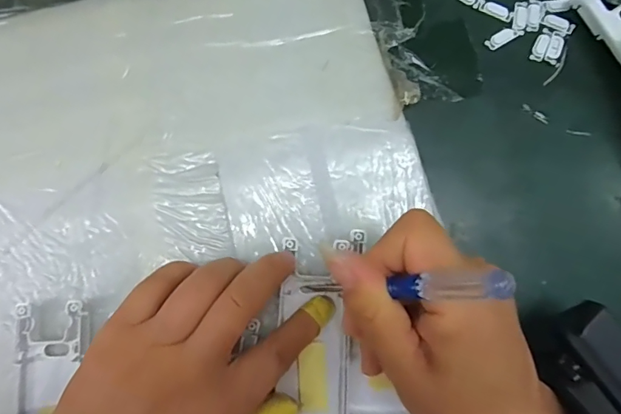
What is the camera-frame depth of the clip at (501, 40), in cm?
29.3
